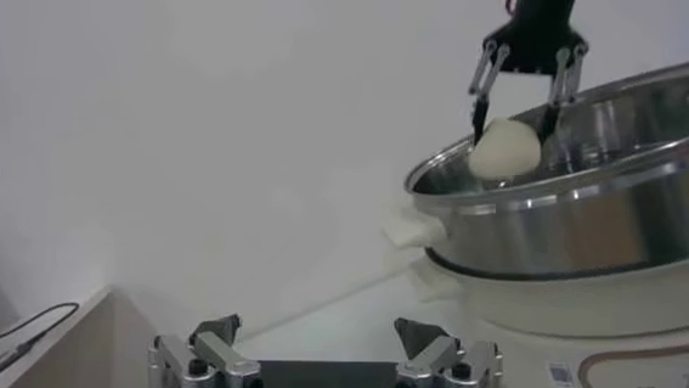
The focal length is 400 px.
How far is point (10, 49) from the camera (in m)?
0.634
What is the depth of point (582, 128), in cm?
45.8
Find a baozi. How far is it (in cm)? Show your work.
Position in the image: (504, 147)
Edge pixels: (504, 118), (504, 179)
Size in the image = 179 − 118 = 61 px
Actual size ≈ 6.2 cm
Depth = focal length × actual size / size in the image = 400 × 6.2 / 61 = 40.7 cm
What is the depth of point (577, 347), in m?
0.313
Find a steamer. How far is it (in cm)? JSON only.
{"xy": [569, 219], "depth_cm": 27.5}
